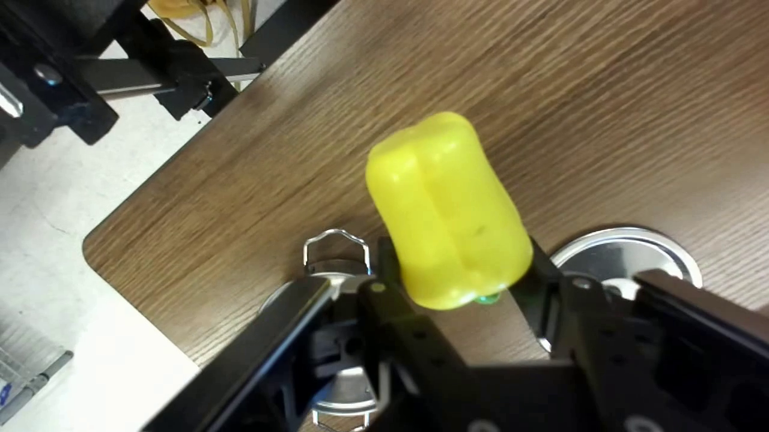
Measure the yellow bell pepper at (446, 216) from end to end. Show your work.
Real span ≈ 6.5 cm
Endpoints: (407, 128), (483, 297)
Span in pixels = √((483 - 407)² + (297 - 128)²) = 185 px
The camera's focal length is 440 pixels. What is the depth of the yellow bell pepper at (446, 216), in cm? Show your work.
Distance from the camera = focal length × real span / span in pixels = 440 × 6.5 / 185 = 15.5 cm
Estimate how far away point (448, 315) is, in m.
0.284
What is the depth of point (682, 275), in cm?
25.5
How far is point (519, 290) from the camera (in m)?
0.159
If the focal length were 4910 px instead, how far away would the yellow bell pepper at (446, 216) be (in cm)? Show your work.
Distance from the camera = focal length × real span / span in pixels = 4910 × 6.5 / 185 = 172.5 cm
